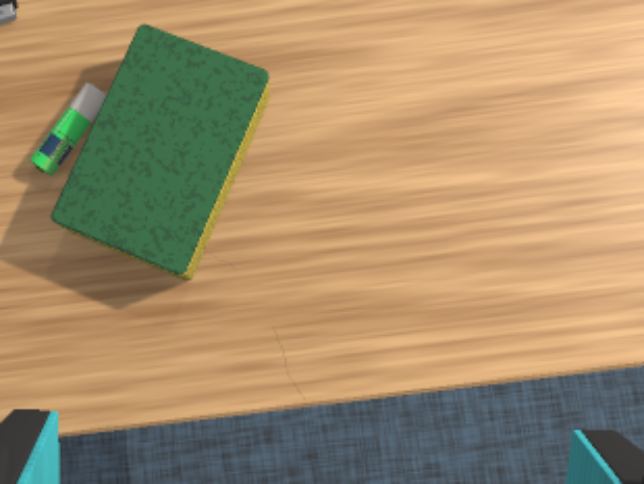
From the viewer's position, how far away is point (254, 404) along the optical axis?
1.337ft

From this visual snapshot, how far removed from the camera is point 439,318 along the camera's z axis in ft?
1.371

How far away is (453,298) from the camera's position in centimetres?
42.0

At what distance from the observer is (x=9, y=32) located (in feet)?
1.404

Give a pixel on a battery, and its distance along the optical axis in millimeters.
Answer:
(69, 129), 408 millimeters

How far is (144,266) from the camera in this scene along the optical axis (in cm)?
41.4

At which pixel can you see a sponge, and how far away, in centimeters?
[165,152], 38.6 centimeters

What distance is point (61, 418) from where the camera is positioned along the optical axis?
40.2 centimetres

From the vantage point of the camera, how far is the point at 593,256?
0.426 metres

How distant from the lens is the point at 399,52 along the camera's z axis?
1.431 feet
